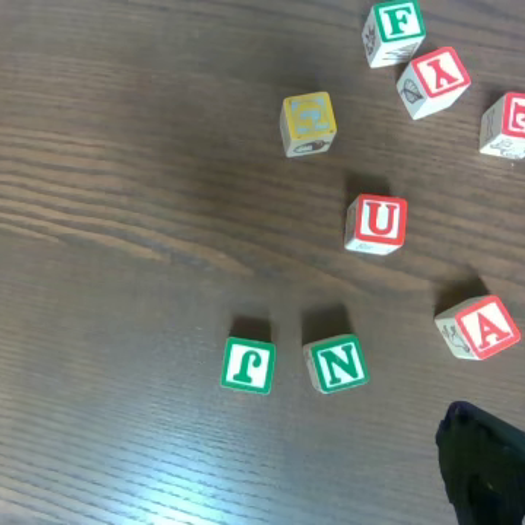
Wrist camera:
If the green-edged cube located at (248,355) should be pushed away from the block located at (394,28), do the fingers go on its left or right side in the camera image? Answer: right
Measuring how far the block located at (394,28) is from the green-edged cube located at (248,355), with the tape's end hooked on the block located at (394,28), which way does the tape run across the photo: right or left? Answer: left
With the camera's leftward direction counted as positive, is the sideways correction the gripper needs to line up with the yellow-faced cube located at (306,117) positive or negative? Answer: negative
